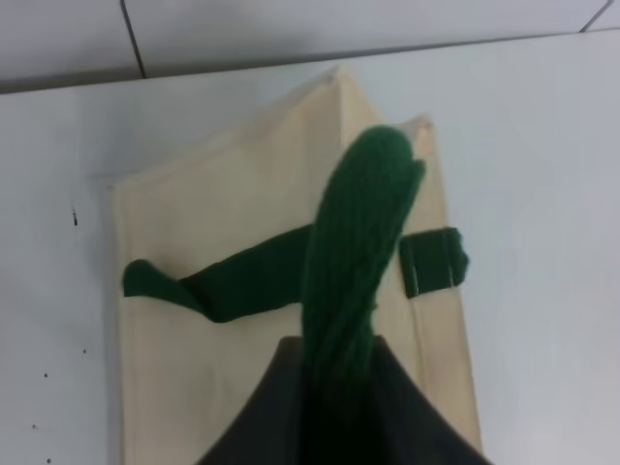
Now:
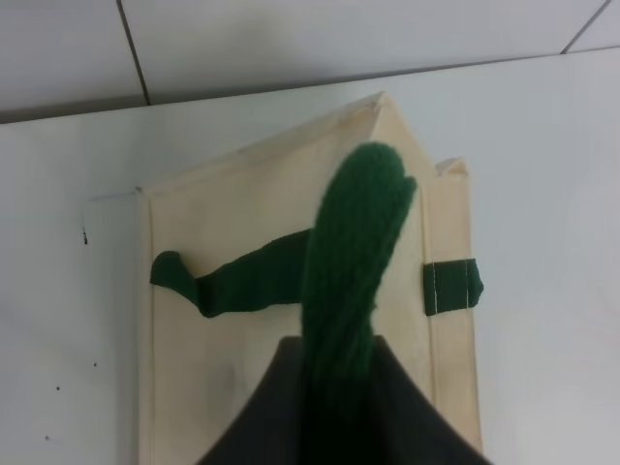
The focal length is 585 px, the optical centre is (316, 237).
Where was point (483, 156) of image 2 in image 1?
[496, 139]
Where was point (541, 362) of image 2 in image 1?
[548, 356]
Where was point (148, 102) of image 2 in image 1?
[143, 74]
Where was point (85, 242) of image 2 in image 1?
[76, 222]
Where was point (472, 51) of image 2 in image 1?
[487, 27]
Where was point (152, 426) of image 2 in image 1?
[144, 415]
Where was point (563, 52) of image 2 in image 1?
[582, 30]
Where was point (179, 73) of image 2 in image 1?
[177, 44]
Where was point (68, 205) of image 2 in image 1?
[58, 183]
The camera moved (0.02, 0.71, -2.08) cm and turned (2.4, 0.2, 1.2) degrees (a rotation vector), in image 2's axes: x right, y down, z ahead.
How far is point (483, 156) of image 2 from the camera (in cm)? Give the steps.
Match in image 1: (496, 139)
Lens distortion: small
With the camera's turn undone = (496, 139) rotated by (-2.4, -0.2, -1.2) degrees = (491, 160)
Parallax in x = 491 - 483 = 8 px, too small to triangulate
Depth ≈ 51.4 cm
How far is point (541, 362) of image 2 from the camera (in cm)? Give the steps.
Match in image 1: (548, 356)
Lens distortion: small
With the camera's turn undone = (548, 356) rotated by (-2.4, -0.2, -1.2) degrees = (551, 377)
Parallax in y = 377 - 362 = 15 px
Pixels from centre = 377 - 237 = 140 px
Depth = (focal length · move down - pixels from centre · move ahead) / parallax = (585 · 0.71 - 140 · (-2.08)) / 15 = (415.35 - (-291.2)) / 15 = 706.55 / 15 = 47.1 cm
